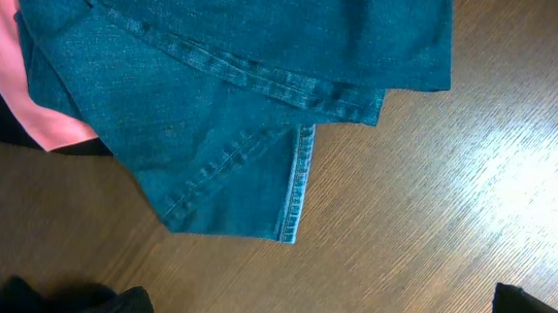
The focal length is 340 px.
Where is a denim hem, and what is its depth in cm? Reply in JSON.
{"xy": [306, 130], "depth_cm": 27.7}
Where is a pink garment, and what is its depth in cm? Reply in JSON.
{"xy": [54, 129], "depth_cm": 23.6}
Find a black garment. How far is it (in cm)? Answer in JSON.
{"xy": [3, 129], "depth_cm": 23.7}
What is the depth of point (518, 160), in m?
0.29
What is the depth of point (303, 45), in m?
0.22
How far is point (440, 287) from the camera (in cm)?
31.0
